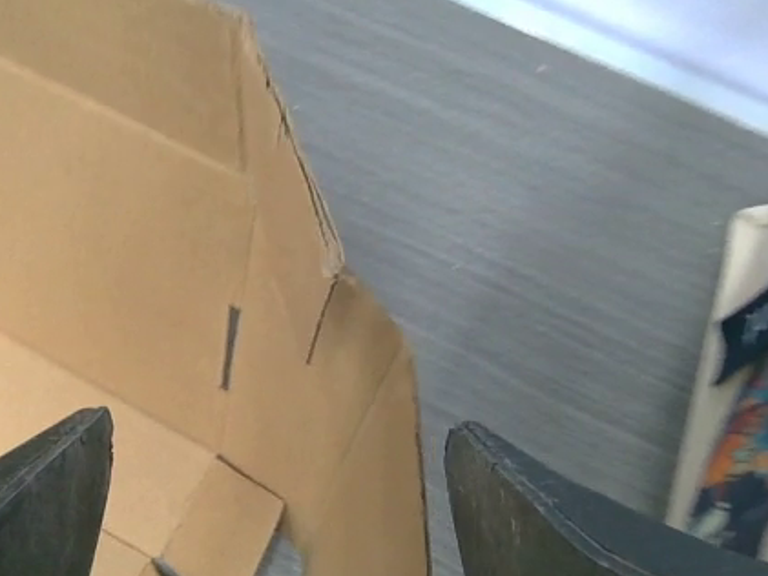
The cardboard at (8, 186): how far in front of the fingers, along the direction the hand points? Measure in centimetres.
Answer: Approximately 13.1 centimetres.
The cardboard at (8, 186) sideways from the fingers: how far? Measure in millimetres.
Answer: It's 102 millimetres to the left.
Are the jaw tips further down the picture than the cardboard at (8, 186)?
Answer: Yes.
